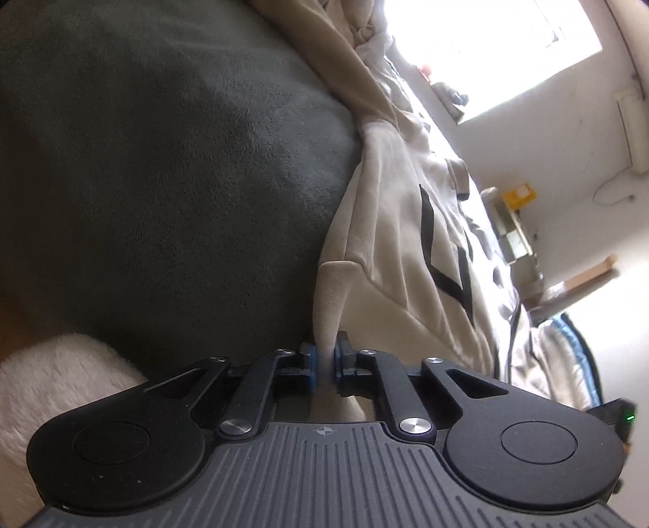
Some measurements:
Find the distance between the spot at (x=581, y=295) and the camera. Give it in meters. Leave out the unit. 1.603
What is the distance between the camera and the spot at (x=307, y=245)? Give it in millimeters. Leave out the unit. 162
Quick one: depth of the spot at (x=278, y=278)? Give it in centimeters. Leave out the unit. 14.8
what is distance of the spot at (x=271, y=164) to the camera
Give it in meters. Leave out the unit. 0.160
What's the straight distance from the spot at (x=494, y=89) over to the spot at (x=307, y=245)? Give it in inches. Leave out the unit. 110.4
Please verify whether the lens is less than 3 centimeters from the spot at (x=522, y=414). No
